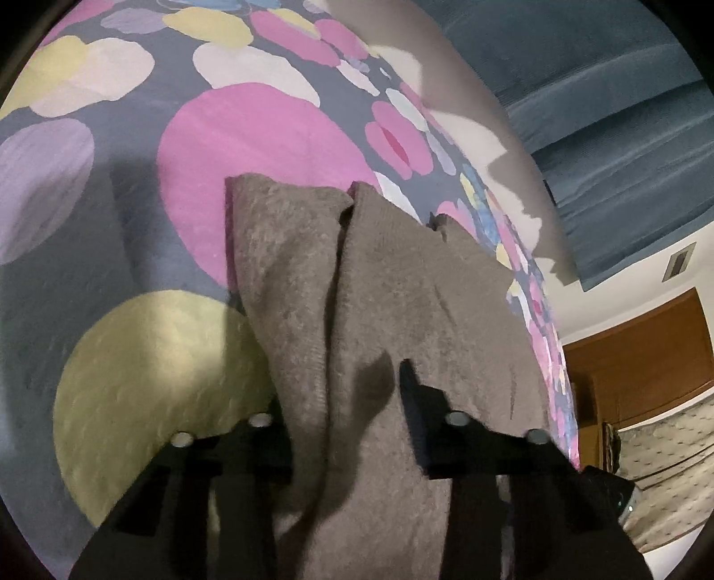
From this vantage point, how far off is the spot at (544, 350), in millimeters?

523 millimeters.

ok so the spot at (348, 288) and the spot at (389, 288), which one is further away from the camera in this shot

The spot at (389, 288).

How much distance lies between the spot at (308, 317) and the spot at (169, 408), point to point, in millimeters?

58 millimeters.

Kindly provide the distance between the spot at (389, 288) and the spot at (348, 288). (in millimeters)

37 millimeters.

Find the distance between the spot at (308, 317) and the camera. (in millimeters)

97 millimeters.

